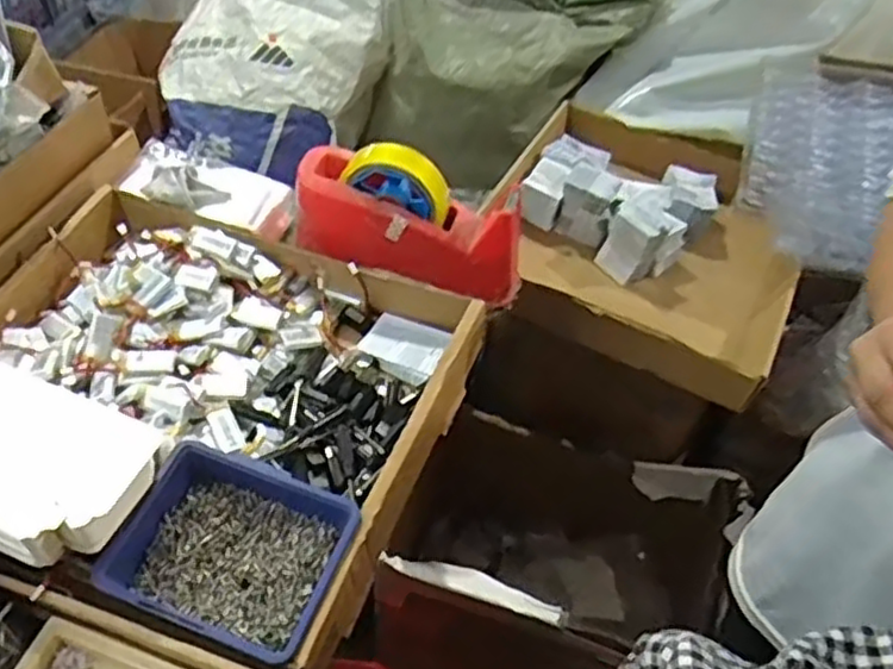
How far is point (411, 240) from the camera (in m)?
0.66
